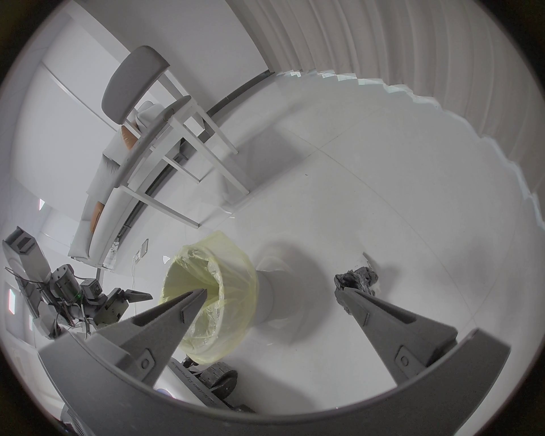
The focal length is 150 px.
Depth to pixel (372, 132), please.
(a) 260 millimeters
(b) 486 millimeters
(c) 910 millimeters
(b)

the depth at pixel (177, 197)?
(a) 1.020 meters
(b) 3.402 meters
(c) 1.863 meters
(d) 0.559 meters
(a)

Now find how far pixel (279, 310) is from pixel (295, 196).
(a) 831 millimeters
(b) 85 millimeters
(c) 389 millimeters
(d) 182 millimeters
(c)

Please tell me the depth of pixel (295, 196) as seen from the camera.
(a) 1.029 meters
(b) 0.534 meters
(b)

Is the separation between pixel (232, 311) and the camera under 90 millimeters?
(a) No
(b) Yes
(a)

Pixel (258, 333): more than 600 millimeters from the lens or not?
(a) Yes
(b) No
(b)

